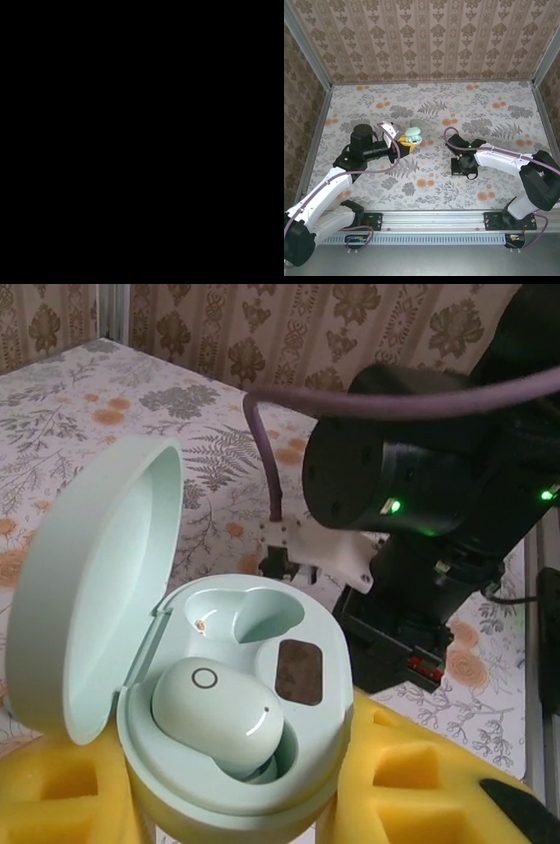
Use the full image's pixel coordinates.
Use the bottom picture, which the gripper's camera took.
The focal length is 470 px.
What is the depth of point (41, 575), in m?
0.067
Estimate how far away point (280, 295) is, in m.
0.688
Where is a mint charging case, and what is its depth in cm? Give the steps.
Pixel: (184, 773)
Edge pixels: (43, 521), (312, 821)
Span in pixels = √((312 - 43)² + (821 - 521)²) = 403 px
Actual span ≈ 6.4 cm
Depth = focal length · actual span / span in pixels = 470 · 6.4 / 403 = 7.5 cm
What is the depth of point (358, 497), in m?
0.192
